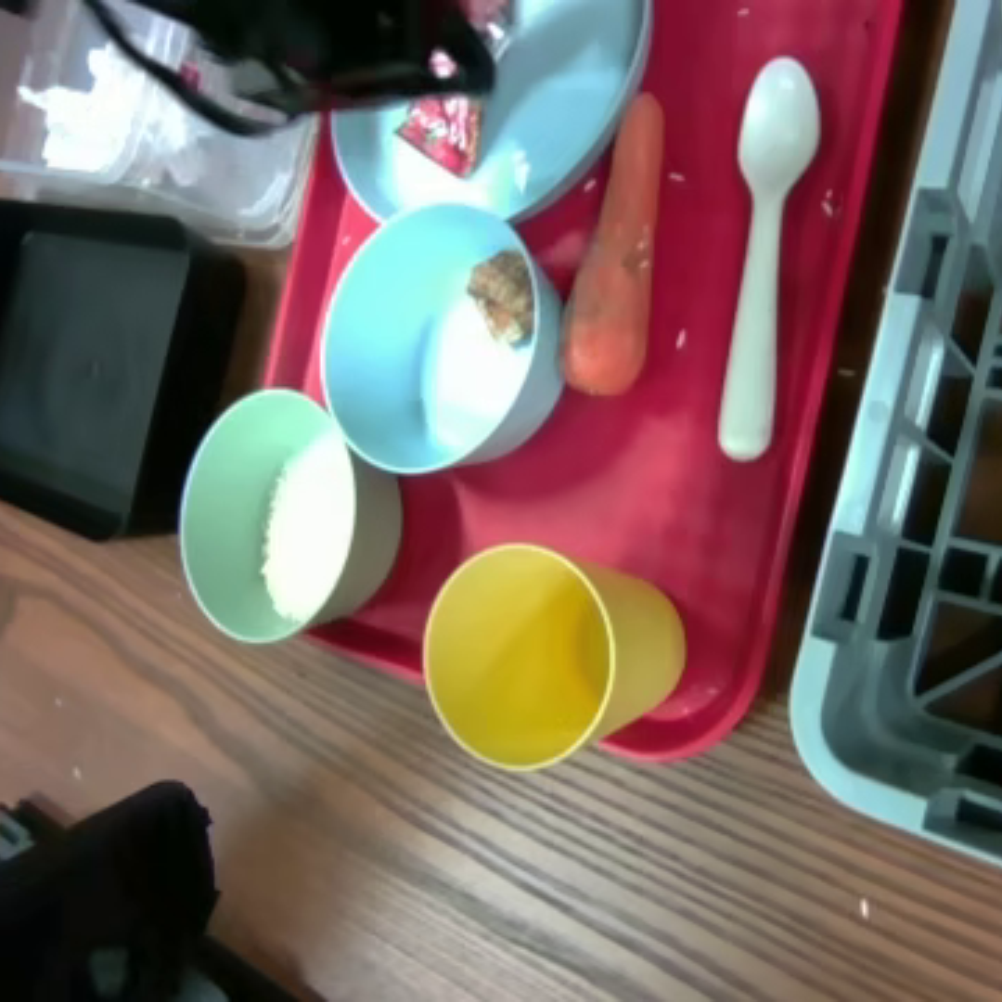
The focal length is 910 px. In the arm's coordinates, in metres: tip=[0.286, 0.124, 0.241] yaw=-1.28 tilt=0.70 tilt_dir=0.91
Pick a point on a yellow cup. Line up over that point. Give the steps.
Yellow cup: pixel (552, 630)
Spot straight below the gripper: (942, 685)
Gap right in the image ≈ -0.150 m
Gap up in the image ≈ 0.017 m
Image right, in the arm's axes = (cos(yaw), sin(yaw)) = (cos(-1.28), sin(-1.28)) = (0.287, -0.958)
Image up, in the arm's axes = (-sin(yaw), cos(yaw)) = (0.958, 0.287)
Move = gap right · image right + gap up · image up = -0.150 · (0.287, -0.958) + 0.017 · (0.958, 0.287) = (-0.027, 0.149) m
New position = tip + move = (0.286, 0.124) + (-0.027, 0.149) = (0.259, 0.273) m
Length of the move = √((-0.027)² + 0.149²) = 0.151 m
Already lined up (within 0.02 m)? 0.151 ≥ 0.02, so no
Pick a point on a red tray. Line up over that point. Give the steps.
Red tray: pixel (622, 488)
Spot straight below the gripper: (942, 685)
Gap right in the image ≈ -0.131 m
Gap up in the image ≈ 0.077 m
Image right, in the arm's axes = (cos(yaw), sin(yaw)) = (cos(-1.28), sin(-1.28)) = (0.287, -0.958)
Image up, in the arm's axes = (-sin(yaw), cos(yaw)) = (0.958, 0.287)
Move = gap right · image right + gap up · image up = -0.131 · (0.287, -0.958) + 0.077 · (0.958, 0.287) = (0.036, 0.148) m
New position = tip + move = (0.286, 0.124) + (0.036, 0.148) = (0.322, 0.272) m
Length of the move = √(0.036² + 0.148²) = 0.152 m
Already lined up (within 0.02 m)? 0.152 ≥ 0.02, so no
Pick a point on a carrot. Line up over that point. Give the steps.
Carrot: pixel (608, 301)
Spot straight below the gripper: (942, 685)
Gap right in the image ≈ -0.120 m
Gap up in the image ≈ 0.147 m
Image right, in the arm's axes = (cos(yaw), sin(yaw)) = (cos(-1.28), sin(-1.28)) = (0.287, -0.958)
Image up, in the arm's axes = (-sin(yaw), cos(yaw)) = (0.958, 0.287)
Move = gap right · image right + gap up · image up = -0.120 · (0.287, -0.958) + 0.147 · (0.958, 0.287) = (0.106, 0.157) m
New position = tip + move = (0.286, 0.124) + (0.106, 0.157) = (0.392, 0.281) m
Length of the move = √(0.106² + 0.157²) = 0.189 m
Already lined up (within 0.02 m)? 0.189 ≥ 0.02, so no
